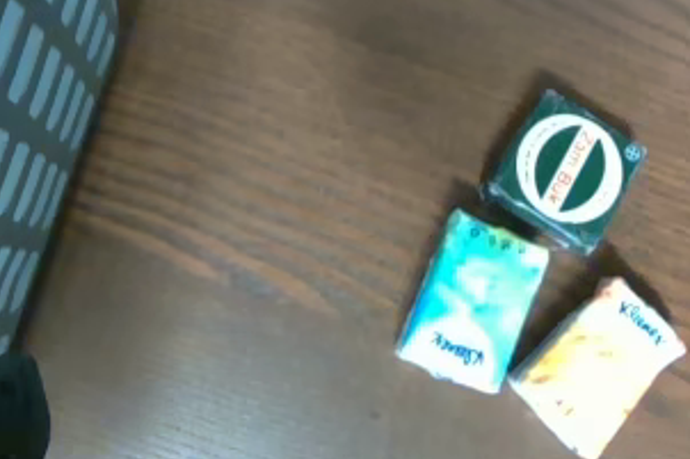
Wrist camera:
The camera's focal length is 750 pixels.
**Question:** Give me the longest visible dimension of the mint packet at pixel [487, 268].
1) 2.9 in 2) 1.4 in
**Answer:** 1) 2.9 in

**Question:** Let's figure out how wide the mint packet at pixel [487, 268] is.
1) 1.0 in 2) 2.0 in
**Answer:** 2) 2.0 in

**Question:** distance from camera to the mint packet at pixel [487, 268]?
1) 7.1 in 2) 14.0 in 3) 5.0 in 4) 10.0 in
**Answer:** 2) 14.0 in

